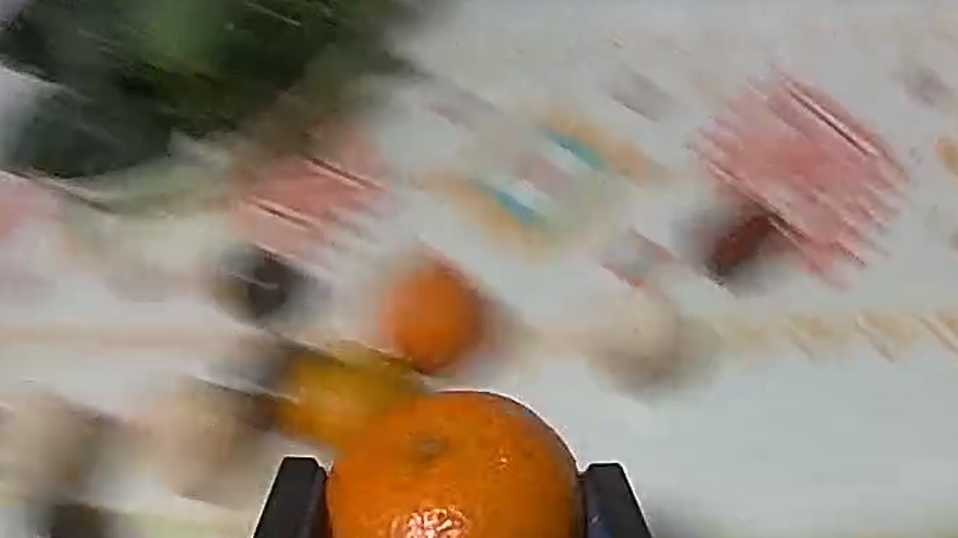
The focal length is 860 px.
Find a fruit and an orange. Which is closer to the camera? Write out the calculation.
Fruit: pixel (428, 316), depth ≈ 23.2 cm
Orange: pixel (452, 510), depth ≈ 10.1 cm
Comparison: 10.1 < 23.2
Closer: orange
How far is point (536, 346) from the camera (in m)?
0.249
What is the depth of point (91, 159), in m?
0.331
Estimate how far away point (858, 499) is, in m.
0.189
